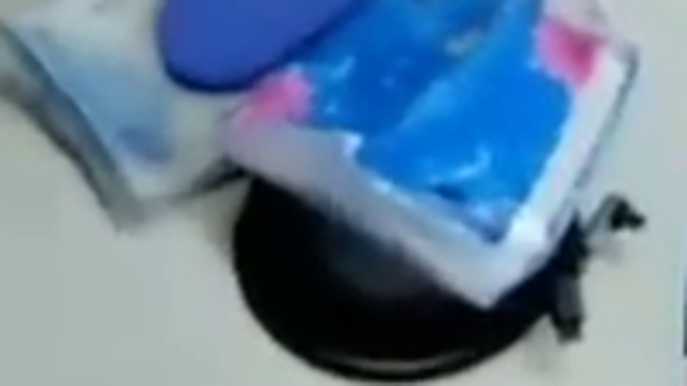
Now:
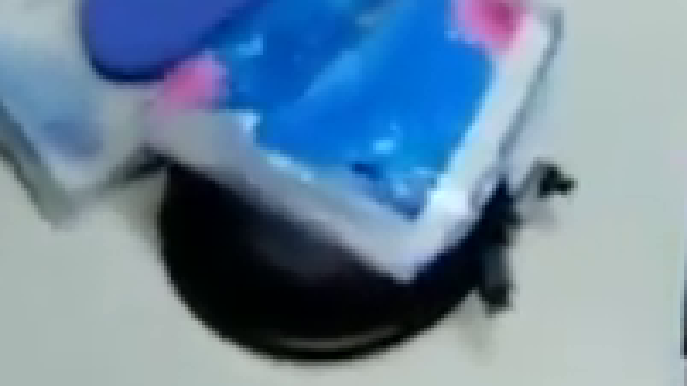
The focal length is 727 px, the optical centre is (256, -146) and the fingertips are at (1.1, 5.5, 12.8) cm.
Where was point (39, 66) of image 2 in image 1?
[112, 69]
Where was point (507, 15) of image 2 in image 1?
[586, 49]
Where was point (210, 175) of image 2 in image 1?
[292, 191]
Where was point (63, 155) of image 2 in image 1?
[136, 161]
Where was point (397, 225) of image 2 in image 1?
[480, 251]
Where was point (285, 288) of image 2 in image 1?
[359, 308]
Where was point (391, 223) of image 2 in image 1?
[474, 248]
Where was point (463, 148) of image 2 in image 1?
[543, 178]
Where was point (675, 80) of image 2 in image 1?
out of view
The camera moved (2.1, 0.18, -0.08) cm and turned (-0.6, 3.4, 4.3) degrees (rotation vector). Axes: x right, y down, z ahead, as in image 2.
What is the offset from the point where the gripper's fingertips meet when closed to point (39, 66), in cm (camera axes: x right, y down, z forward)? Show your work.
Match in image 1: (112, 69)
Lens distortion: too large to triangulate
Depth ≈ 27.8 cm
Right of the camera ≈ -8.9 cm
Down from the camera ≈ 8.6 cm
From the fingertips = (right, down, depth) − fingertips = (-8.9, 8.6, 27.8) − (1.1, 5.5, 12.8) = (-10.0, 3.1, 15.0) cm
Is that point where the fingertips would close? no
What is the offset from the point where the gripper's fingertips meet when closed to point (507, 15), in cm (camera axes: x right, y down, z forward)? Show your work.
Match in image 1: (586, 49)
Lens distortion: too large to triangulate
Depth ≈ 25.3 cm
Right of the camera ≈ 9.3 cm
Down from the camera ≈ 5.9 cm
From the fingertips = (right, down, depth) − fingertips = (9.3, 5.9, 25.3) − (1.1, 5.5, 12.8) = (8.2, 0.4, 12.5) cm
Is that point where the fingertips would close? no
